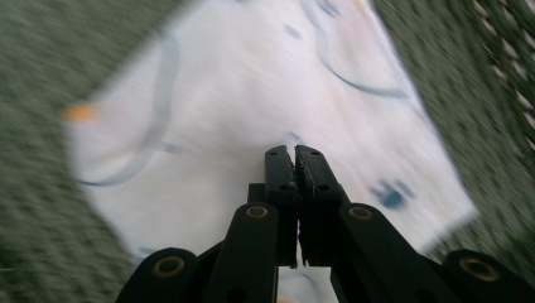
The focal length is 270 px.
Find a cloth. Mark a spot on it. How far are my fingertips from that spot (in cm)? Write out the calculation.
Where the fingertips would meet: at (290, 169), depth ≈ 11.4 cm
Cloth: at (255, 76), depth ≈ 9.8 cm
Forward = object depth - fingertip depth = 9.8 - 11.4 = -1.6 cm
Right of the fingertips ≈ -1.4 cm
Down from the fingertips ≈ -3.5 cm
Straight-line distance = √(forward² + right² + down²) = √((-1.6)² + (-1.4)² + (-3.5)²) = 4.1 cm
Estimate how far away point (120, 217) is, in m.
0.116
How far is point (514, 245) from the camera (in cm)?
15.2
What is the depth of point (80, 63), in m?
0.124
